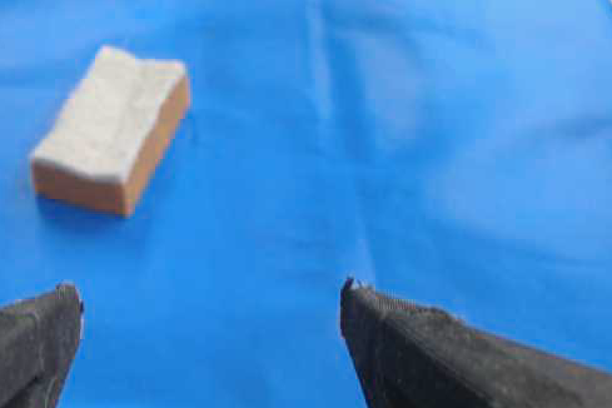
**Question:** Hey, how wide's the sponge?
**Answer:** 6.4 cm or so.

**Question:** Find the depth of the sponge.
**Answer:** It's 44.8 cm away.

